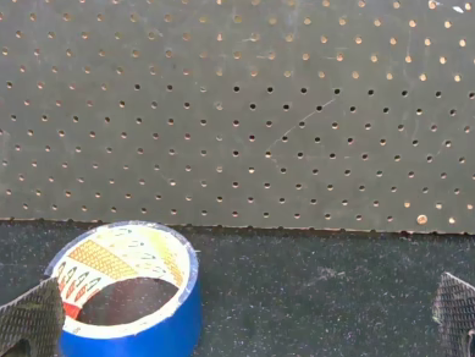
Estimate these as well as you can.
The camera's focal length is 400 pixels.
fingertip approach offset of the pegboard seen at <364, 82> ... 0.22m
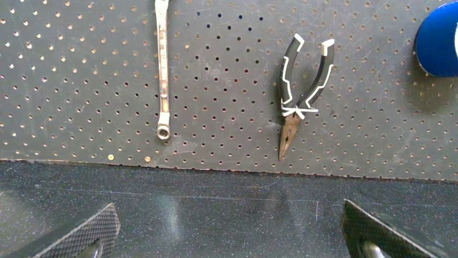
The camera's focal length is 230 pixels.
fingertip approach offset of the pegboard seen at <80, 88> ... 0.21m
